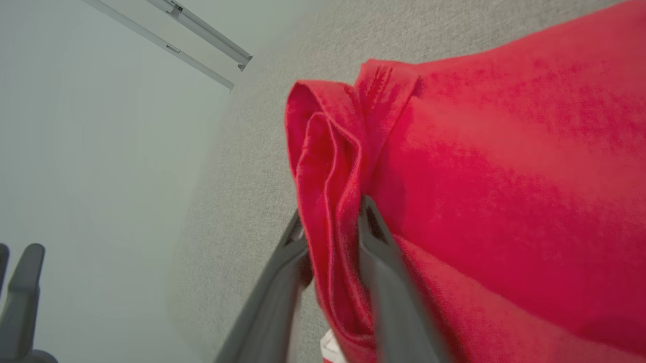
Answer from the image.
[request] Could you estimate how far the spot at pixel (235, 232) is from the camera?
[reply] ~11.2 in
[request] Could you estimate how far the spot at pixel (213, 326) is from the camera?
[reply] ~10.6 in
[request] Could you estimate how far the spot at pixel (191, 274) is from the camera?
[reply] ~13.6 in
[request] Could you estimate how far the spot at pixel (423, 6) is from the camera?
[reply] ~7.7 in
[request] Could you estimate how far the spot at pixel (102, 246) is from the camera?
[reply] ~26.8 in
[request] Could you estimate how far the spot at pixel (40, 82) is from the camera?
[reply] ~25.1 in
